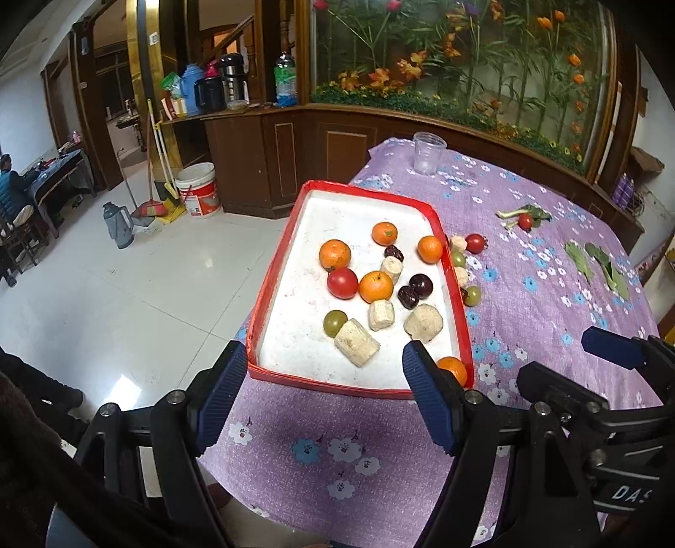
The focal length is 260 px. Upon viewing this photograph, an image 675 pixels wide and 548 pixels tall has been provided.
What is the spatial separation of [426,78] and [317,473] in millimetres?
1523

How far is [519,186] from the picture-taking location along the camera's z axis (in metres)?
0.546

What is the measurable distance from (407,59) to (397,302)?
1319mm

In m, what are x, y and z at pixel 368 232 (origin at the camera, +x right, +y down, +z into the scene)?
(0.061, -0.061, 0.355)

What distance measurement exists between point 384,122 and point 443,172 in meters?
0.829

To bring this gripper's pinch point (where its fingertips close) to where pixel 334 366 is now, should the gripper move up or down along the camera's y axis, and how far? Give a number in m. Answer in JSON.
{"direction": "down", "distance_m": 0.047}

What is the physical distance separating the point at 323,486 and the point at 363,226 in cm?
32.0

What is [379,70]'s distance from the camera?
39.76 inches

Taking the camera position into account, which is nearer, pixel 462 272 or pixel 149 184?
pixel 462 272

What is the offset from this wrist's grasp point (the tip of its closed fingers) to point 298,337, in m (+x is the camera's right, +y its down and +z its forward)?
(-0.024, 0.024, 0.113)

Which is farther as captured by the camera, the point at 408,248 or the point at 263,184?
the point at 263,184

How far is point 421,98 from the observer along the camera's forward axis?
1.073 m

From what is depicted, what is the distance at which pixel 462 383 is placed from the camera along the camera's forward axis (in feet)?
0.619

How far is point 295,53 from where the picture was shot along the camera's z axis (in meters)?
1.000

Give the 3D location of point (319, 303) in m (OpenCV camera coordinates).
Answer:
(-0.005, 0.028, 0.272)

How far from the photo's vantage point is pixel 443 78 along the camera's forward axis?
0.947 meters

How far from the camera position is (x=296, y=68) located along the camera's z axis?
1.066 m

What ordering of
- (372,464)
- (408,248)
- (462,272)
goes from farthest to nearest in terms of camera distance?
(408,248)
(462,272)
(372,464)

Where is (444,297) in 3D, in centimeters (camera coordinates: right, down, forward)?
(14.3, 2.5, 28.7)

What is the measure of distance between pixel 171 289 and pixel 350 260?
133.1 cm

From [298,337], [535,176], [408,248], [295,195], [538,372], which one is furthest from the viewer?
[295,195]

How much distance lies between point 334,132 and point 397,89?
43.4 centimetres

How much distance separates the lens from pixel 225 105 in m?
1.234

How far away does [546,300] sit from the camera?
281mm

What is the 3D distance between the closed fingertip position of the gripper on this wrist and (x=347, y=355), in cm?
9.6

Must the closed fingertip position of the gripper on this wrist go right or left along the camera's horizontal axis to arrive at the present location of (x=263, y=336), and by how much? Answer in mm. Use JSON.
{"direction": "left", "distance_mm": 59}

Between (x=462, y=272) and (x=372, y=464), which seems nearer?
(x=372, y=464)
